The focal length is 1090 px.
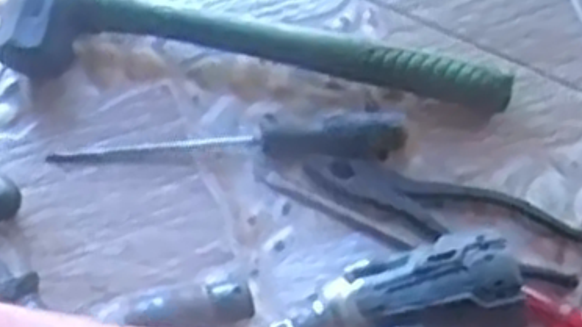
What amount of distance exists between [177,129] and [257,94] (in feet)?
0.188

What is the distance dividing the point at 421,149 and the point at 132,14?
0.687 ft

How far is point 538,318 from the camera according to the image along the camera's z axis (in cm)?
69.2

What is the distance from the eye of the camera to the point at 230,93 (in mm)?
718

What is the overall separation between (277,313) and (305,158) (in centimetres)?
10.1

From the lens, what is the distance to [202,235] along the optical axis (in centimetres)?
69.4

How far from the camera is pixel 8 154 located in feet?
2.261

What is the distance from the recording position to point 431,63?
0.712 meters

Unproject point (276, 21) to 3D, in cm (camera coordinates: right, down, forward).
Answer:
(-1.0, -9.5, 72.6)

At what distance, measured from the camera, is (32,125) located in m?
0.697

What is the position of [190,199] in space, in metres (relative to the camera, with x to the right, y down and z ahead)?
(-0.065, 0.023, 0.701)

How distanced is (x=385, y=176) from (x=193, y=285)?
14.7cm

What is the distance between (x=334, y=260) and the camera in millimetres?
695

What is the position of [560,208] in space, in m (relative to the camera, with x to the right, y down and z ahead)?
(0.173, 0.029, 0.714)

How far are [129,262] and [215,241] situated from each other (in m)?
0.056

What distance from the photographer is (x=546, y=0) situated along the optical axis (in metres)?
0.763

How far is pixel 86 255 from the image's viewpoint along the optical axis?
68.2 centimetres

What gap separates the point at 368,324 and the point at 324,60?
187 millimetres
